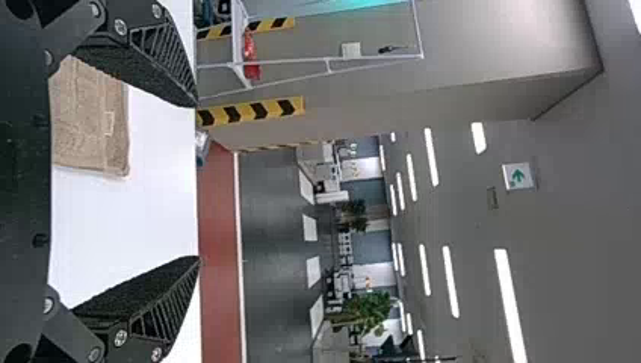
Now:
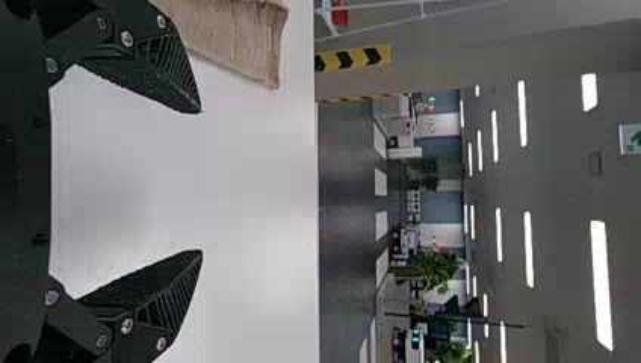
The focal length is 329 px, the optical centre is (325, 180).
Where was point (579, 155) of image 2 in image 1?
[479, 191]
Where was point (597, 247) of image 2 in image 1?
[503, 273]
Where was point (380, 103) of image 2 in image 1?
[303, 150]
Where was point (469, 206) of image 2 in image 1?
[396, 244]
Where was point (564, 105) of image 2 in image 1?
[462, 148]
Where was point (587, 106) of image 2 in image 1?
[479, 149]
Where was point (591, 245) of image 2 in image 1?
[498, 272]
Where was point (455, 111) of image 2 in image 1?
[376, 155]
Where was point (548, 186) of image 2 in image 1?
[459, 221]
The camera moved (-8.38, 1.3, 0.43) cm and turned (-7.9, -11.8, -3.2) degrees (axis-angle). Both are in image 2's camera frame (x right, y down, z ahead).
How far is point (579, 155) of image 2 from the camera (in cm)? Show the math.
Match in image 1: (479, 191)
Lens distortion: small
Without the rotation = (479, 191) rotated by (7.9, 11.8, 3.2) degrees = (573, 156)
Disparity in x = 573 - 579 = -6 px, too small to triangulate
Estimated depth ≈ 370.5 cm
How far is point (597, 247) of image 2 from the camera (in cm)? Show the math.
Match in image 1: (503, 273)
Lens distortion: small
Without the rotation = (503, 273) rotated by (7.9, 11.8, 3.2) degrees = (589, 248)
Disparity in x = 589 - 597 = -8 px, too small to triangulate
Estimated depth ≈ 332.1 cm
